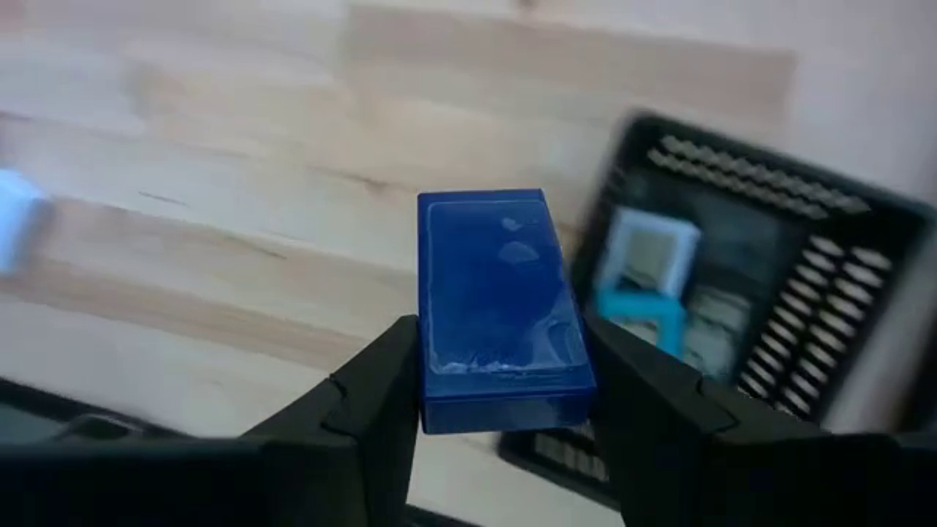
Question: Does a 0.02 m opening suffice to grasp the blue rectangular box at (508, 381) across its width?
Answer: nope

